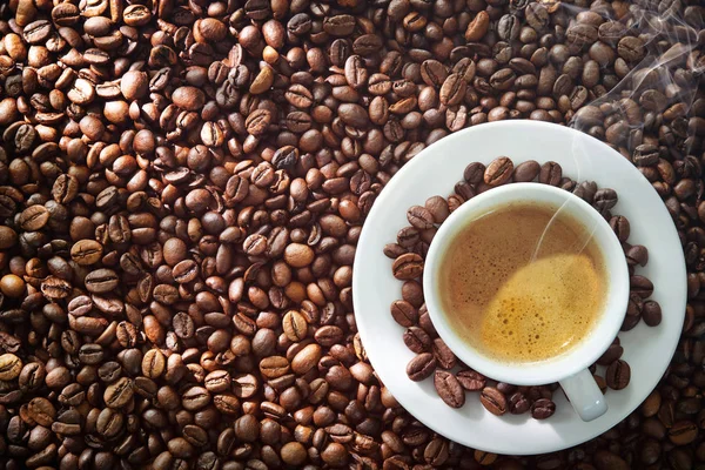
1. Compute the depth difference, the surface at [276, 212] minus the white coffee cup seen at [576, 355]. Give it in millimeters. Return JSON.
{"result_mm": 57}
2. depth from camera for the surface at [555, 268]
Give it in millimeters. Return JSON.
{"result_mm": 349}
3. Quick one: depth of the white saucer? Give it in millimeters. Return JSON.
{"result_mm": 363}
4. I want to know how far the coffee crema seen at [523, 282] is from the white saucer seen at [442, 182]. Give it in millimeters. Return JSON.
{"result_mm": 48}
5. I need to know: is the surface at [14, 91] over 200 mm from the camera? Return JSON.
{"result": true}
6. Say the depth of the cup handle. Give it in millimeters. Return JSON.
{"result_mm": 331}
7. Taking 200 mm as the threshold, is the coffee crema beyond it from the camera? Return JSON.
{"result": true}
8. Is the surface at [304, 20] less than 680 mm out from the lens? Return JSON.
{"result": true}
